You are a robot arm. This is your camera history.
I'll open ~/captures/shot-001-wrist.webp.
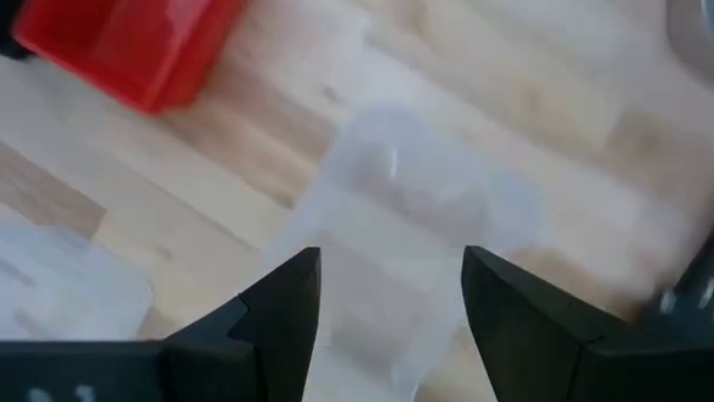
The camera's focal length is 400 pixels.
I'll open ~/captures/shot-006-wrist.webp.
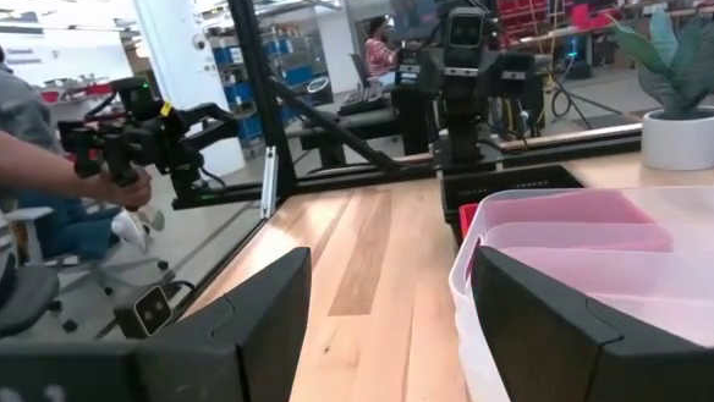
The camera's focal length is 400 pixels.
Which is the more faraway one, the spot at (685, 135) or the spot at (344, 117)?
spot at (344, 117)
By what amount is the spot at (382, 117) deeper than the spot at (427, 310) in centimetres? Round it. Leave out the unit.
84
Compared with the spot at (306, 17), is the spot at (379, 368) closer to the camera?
Yes.
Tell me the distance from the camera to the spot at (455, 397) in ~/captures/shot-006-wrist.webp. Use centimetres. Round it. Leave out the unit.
29
